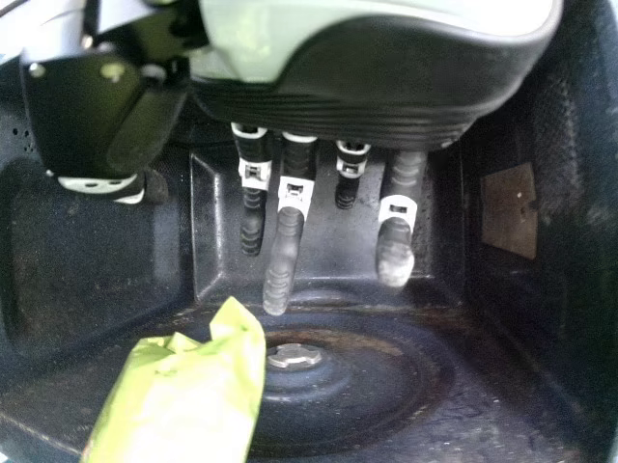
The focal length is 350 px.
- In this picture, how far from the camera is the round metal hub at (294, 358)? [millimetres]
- ~243 mm
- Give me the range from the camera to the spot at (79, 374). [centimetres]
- ~18.6 cm
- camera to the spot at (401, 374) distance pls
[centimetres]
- ~23.1 cm
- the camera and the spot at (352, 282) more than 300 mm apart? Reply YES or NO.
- YES
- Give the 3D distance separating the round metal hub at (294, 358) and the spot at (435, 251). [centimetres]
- ~22.0 cm
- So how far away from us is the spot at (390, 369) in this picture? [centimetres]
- ~24.2 cm
